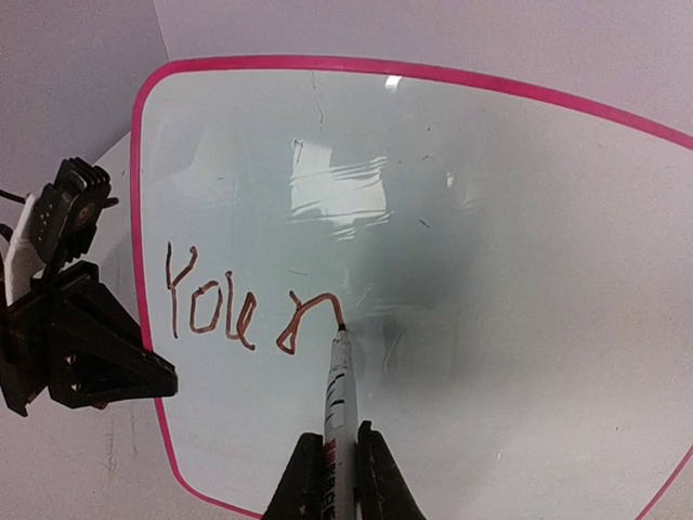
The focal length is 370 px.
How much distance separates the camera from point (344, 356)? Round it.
5 inches
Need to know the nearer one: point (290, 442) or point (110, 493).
Point (290, 442)
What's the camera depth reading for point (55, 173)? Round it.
19 inches
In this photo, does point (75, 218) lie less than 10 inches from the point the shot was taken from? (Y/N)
Y
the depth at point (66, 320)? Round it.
6 inches
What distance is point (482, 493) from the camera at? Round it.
7 inches
